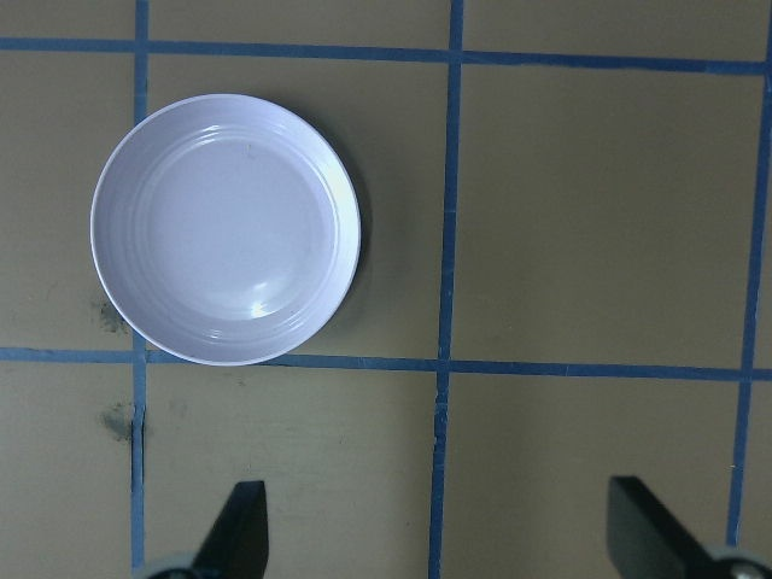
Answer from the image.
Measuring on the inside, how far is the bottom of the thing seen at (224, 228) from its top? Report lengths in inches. 1.0
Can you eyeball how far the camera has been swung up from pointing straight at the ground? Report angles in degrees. 4
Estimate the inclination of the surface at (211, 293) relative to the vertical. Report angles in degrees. 88
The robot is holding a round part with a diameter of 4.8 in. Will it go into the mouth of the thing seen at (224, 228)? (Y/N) Y
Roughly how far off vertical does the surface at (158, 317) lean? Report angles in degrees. 47
